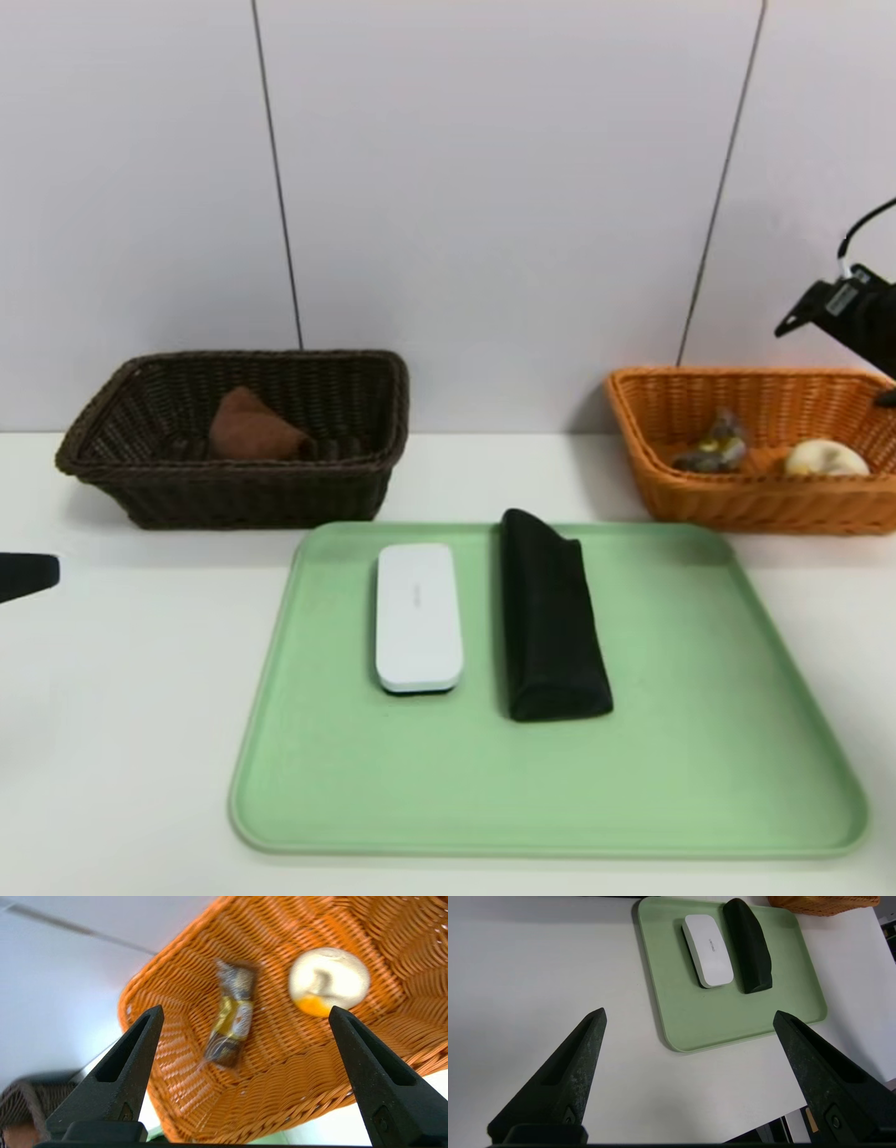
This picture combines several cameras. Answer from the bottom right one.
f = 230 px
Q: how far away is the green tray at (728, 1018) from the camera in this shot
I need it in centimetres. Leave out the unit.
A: 39
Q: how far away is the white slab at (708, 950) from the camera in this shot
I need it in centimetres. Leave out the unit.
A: 37
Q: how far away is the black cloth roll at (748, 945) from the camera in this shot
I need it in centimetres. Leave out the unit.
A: 40
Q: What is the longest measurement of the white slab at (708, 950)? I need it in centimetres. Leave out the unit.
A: 13
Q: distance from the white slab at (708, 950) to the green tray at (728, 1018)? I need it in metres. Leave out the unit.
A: 0.12
